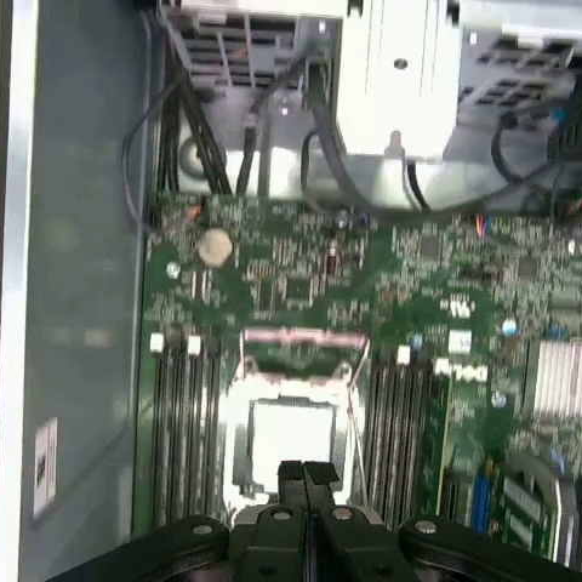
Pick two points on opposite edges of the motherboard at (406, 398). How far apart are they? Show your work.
Physical size ≈ 18.6 cm
Endpoints: (397, 526), (419, 215)
Size in the image = sqrt((419 - 397)^2 + (526 - 215)^2) = 312 px
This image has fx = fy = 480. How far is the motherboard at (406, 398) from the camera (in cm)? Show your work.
Depth = focal length * physical size / size in the image = 480 * 18.6 / 312 = 28.6 cm
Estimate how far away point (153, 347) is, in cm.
26.4
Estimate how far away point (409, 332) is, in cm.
28.3
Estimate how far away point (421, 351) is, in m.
0.267
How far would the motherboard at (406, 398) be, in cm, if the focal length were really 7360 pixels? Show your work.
Depth = focal length * physical size / size in the image = 7360 * 18.6 / 312 = 438.8 cm
